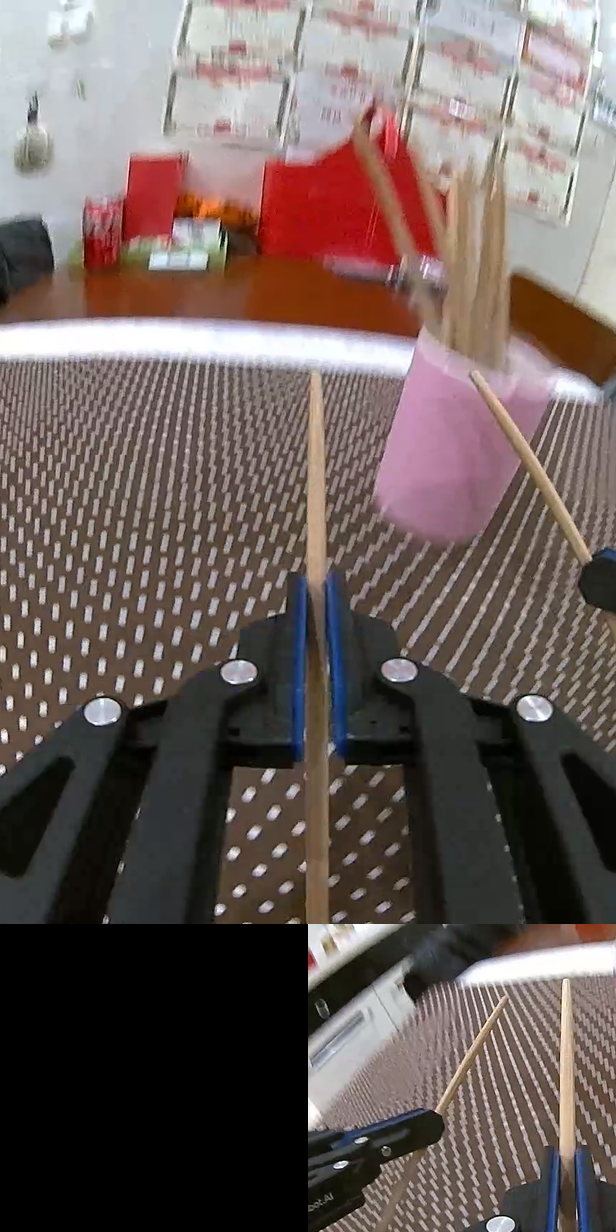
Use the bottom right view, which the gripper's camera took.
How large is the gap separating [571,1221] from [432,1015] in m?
0.479

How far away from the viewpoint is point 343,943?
47.24 inches

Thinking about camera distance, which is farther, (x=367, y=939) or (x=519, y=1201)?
(x=367, y=939)

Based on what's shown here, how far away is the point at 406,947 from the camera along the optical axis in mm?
1355

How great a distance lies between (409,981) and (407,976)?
0.014m

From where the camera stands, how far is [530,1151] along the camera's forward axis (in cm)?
24.6

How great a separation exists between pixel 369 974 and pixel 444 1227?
118.6 centimetres

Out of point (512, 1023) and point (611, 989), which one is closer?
point (611, 989)

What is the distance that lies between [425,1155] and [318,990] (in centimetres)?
102.7

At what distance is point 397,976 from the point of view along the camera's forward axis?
134.4 cm

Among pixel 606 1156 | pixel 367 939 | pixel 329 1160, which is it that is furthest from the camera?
pixel 367 939

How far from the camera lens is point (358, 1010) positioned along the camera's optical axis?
49.28 inches

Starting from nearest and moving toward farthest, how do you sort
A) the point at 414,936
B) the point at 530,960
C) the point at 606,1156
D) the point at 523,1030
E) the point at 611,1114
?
the point at 606,1156
the point at 611,1114
the point at 523,1030
the point at 530,960
the point at 414,936

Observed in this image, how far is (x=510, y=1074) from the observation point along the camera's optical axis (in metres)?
0.331

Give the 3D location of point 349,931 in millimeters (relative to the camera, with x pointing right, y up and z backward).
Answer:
(-447, 520, -1211)

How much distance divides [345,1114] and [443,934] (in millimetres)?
495

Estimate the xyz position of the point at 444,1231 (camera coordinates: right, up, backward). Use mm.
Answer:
(-17, -104, -232)

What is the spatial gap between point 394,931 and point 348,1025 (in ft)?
1.344

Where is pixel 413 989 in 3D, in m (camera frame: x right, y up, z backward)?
(-0.110, 0.186, -0.752)

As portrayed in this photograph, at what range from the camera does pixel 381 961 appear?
51.03 inches

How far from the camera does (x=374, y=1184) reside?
310mm

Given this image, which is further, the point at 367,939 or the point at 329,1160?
the point at 367,939

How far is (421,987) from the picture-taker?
0.736 m
